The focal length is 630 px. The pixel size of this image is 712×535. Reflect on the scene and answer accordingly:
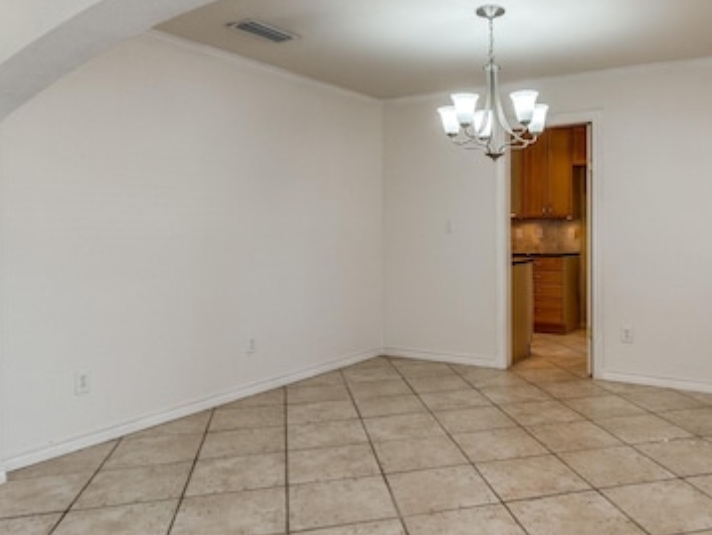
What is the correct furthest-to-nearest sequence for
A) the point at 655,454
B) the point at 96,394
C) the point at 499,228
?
1. the point at 499,228
2. the point at 96,394
3. the point at 655,454

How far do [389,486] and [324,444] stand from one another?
711 millimetres

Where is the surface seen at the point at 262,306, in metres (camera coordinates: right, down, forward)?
(-0.66, 0.28, 4.81)

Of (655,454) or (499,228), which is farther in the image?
(499,228)

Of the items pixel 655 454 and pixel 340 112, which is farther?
pixel 340 112

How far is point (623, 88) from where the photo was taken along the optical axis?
4544 millimetres

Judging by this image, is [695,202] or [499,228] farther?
[499,228]

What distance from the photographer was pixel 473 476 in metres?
3.07

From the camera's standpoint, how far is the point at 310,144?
204 inches

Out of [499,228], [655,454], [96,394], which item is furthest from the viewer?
[499,228]

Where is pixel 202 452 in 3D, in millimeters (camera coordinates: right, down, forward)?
(-806, 995, 3613)

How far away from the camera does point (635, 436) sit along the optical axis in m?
3.49

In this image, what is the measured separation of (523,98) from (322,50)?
4.87ft

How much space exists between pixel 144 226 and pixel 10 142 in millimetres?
858

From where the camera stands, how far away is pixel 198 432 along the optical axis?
396 centimetres

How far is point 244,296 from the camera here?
467cm

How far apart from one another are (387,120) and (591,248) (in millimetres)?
2227

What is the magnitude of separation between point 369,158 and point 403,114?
0.51 metres

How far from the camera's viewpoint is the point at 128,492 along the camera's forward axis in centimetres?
313

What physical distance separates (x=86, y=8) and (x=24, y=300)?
177 cm

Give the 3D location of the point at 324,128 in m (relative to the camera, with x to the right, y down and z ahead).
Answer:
(-0.24, -1.16, 5.29)

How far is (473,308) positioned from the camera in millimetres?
5408

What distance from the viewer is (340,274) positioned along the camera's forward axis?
549cm
